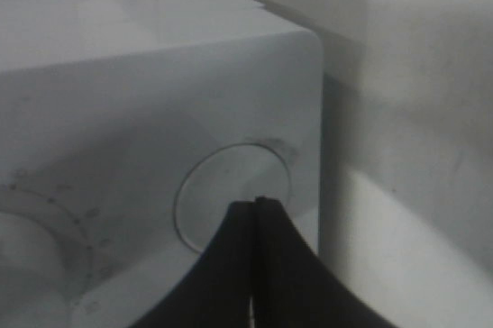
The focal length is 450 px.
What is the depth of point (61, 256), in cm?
10.6
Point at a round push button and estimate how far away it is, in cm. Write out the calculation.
Position in the image: (223, 188)
Endpoints: (173, 222), (282, 157)
Size in pixels = √((282 − 173)² + (222 − 157)²) = 127 px
Real size ≈ 3.4 cm
Distance from the camera = focal length × real size ÷ size in pixels = 450 × 3.4 ÷ 127 = 12.0 cm
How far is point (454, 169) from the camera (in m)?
0.111
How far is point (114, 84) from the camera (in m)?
0.101
